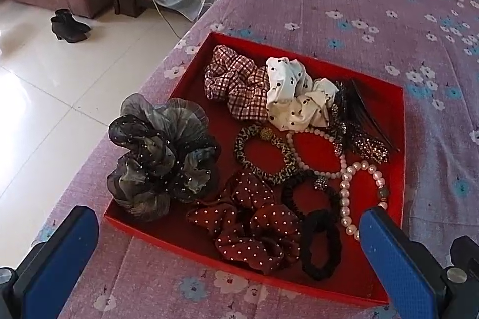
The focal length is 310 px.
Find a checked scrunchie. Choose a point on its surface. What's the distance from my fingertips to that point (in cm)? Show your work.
Where the fingertips would meet: pixel (229, 199), depth ≈ 13.1 cm
Checked scrunchie: pixel (237, 88), depth ≈ 30.6 cm
Forward = object depth - fingertip depth = 30.6 - 13.1 = 17.5 cm
Right of the fingertips ≈ 0.7 cm
Down from the fingertips ≈ -6.6 cm
Straight-line distance = √(forward² + right² + down²) = √(17.5² + 0.7² + (-6.6)²) = 18.7 cm
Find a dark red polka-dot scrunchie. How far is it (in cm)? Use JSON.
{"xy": [255, 228], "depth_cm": 23.6}
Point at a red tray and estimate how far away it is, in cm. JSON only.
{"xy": [333, 279], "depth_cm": 22.5}
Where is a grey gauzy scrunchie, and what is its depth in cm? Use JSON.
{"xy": [159, 158], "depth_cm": 22.3}
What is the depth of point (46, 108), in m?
1.351
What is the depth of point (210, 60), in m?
0.363
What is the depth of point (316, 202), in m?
0.268
